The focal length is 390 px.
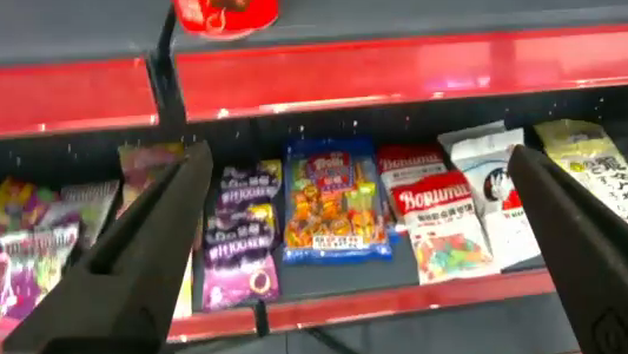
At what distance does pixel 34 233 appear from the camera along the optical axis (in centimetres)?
61.2

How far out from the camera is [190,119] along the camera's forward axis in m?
0.244

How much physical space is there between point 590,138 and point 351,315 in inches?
21.79

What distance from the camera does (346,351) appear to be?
0.860m

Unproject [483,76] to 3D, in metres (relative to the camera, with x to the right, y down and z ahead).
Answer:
(0.110, -0.065, 0.245)

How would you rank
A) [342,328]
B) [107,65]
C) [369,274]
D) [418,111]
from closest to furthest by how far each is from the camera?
1. [107,65]
2. [369,274]
3. [418,111]
4. [342,328]

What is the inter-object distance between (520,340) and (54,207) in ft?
3.260

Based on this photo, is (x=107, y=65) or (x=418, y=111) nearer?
(x=107, y=65)

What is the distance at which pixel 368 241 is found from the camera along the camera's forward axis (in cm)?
56.7

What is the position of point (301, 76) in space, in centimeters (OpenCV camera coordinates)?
(-0.8, -6.2, 23.8)

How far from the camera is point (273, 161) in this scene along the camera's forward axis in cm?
68.1

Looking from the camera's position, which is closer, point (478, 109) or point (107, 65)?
point (107, 65)

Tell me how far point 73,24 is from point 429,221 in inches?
19.44

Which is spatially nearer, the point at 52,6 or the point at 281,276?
the point at 52,6

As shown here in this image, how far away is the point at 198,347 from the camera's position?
862 mm

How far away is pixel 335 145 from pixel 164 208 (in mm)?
591

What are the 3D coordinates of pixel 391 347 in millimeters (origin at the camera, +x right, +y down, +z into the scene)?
(177, 389, 873)

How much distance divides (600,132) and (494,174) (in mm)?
279

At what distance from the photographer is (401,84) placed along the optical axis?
24.3 centimetres

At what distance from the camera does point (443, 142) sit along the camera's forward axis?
0.692 metres

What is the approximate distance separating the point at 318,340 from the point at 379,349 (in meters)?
0.141

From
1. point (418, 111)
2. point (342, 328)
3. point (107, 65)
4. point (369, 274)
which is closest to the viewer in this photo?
point (107, 65)

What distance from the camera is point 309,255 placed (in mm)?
561
